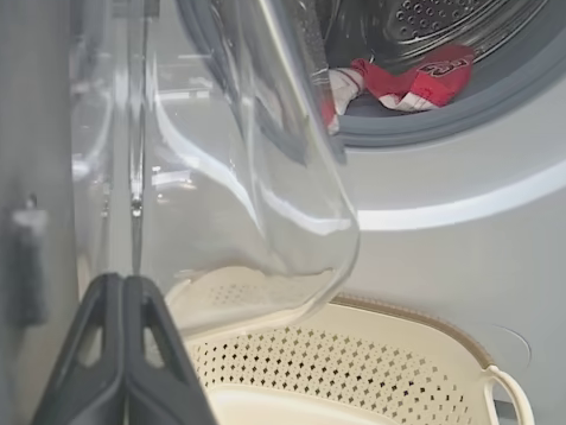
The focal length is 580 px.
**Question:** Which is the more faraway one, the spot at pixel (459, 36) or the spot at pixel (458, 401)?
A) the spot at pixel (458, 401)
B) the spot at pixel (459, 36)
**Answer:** A

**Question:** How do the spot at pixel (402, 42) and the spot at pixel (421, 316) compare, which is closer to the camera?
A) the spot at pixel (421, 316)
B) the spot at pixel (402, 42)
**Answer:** B

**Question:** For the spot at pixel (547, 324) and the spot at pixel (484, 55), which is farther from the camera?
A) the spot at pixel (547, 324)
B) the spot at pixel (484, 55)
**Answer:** A

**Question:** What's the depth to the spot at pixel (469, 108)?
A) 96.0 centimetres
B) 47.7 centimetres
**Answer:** B

